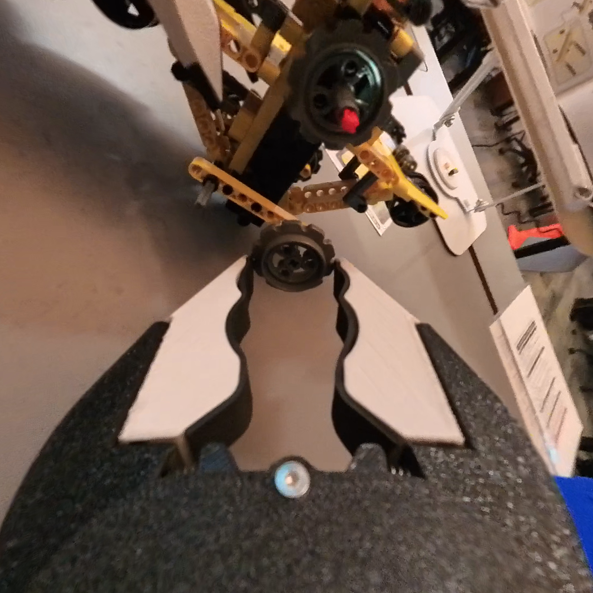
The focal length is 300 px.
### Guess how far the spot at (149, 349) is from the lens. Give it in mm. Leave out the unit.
84

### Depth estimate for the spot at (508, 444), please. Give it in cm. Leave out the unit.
6.2

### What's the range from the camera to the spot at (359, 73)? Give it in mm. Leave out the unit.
102

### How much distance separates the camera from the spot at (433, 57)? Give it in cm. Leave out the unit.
50.8

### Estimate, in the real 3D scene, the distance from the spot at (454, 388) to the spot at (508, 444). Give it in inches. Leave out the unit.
0.6

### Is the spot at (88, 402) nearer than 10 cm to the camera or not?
yes

